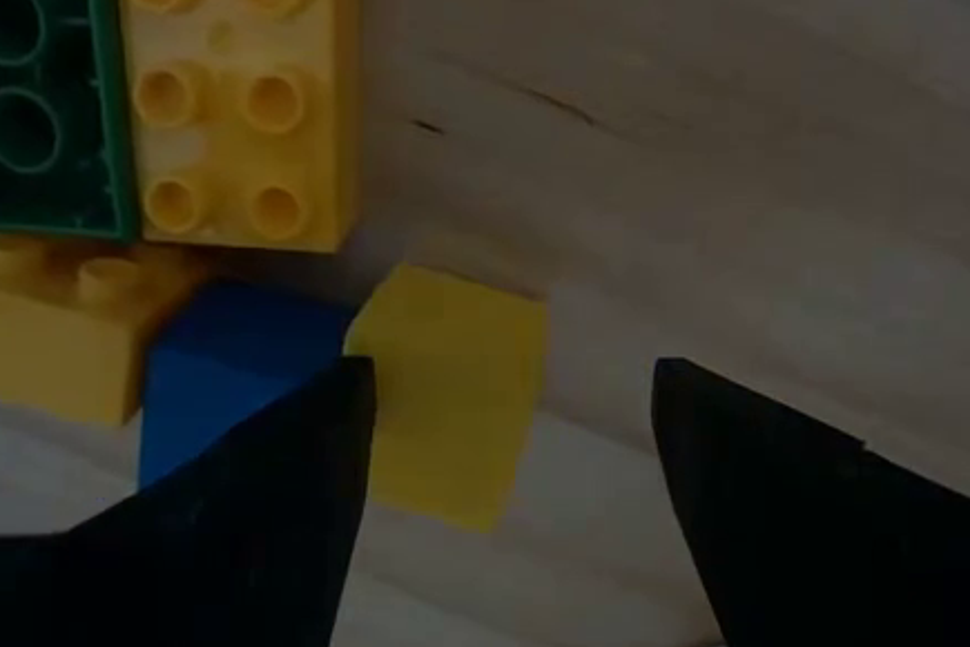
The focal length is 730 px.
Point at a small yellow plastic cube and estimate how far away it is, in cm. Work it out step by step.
Pixel: (50, 308)
Opposite edges: (58, 415), (71, 242)
Span in the image = √((71 - 58)² + (415 - 242)²) = 173 px
Physical span ≈ 2.7 cm
Depth = focal length · physical span / span in the image = 730 · 2.7 / 173 = 11.4 cm
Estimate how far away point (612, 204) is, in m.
0.125
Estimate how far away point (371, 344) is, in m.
0.111
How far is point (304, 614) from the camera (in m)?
0.075
